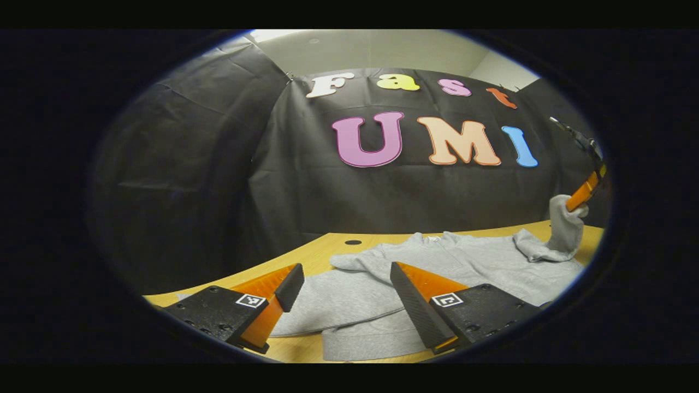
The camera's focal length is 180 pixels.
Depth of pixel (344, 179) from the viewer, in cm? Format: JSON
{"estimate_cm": 79.1}
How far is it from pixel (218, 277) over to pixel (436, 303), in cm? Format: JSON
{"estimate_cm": 80.7}
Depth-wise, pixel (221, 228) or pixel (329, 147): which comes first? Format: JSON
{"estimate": "pixel (221, 228)"}
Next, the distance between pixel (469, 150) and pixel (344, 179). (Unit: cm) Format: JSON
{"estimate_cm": 63.6}
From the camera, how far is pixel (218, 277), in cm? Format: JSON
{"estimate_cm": 51.4}
